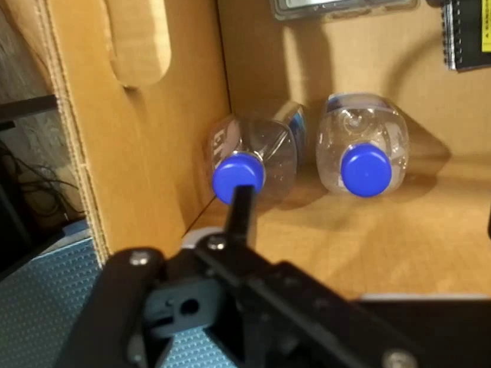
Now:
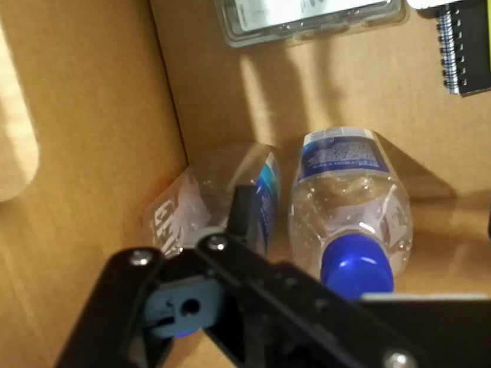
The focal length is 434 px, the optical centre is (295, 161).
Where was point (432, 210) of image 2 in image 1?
[427, 161]
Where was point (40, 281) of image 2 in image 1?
[153, 151]
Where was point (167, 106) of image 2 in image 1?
[221, 65]
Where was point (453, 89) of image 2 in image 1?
[451, 66]
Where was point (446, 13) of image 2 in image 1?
[449, 3]
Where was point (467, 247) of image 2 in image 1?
[452, 182]
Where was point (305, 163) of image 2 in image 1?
[331, 106]
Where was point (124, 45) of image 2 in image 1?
[198, 10]
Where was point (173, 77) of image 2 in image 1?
[227, 43]
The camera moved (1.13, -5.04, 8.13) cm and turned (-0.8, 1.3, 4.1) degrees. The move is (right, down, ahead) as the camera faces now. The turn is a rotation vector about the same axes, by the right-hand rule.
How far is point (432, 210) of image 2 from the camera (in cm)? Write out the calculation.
Same point in image 1: (427, 161)
Lens distortion: small
With the camera's turn undone = (427, 161) rotated by (0.8, -1.3, -4.1) degrees = (416, 146)
Disparity in y = 146 - 210 = -64 px
Pixels from centre = 146 - 161 = -15 px
Depth = (focal length × move down - pixels from centre × move ahead) / disparity = (434 × (-5.04) - (-15) × 8.13) / (-64) = (-2187.36 - (-121.95)) / (-64) = -2065.41 / (-64) = 32.3 cm
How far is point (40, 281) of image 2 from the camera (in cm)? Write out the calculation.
Same point in image 1: (153, 151)
Lens distortion: small
With the camera's turn undone = (153, 151) rotated by (0.8, -1.3, -4.1) degrees = (141, 155)
Disparity in y = 155 - 281 = -126 px
Pixels from centre = 155 - 161 = -6 px
Depth = (focal length × move down - pixels from centre × move ahead) / disparity = (434 × (-5.04) - (-6) × 8.13) / (-126) = (-2187.36 - (-48.78)) / (-126) = -2138.58 / (-126) = 17.0 cm
